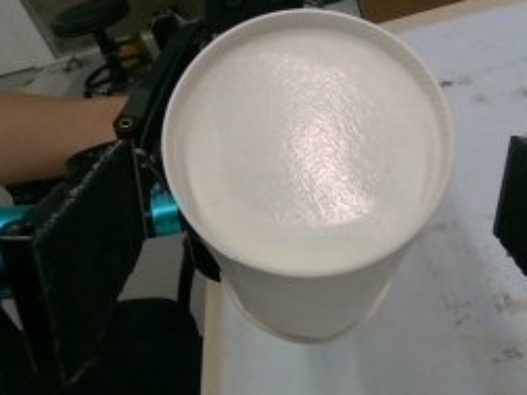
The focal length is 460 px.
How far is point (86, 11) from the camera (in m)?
2.161
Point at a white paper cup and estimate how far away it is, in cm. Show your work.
Pixel: (308, 141)
Endpoints: (175, 94), (414, 231)
Size in the image = √((414 - 175)² + (231 - 94)²) = 275 px
True size ≈ 5.6 cm
Distance = focal length × true size / size in the image = 460 × 5.6 / 275 = 9.4 cm
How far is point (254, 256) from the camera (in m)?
0.087
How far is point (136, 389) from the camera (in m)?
0.440
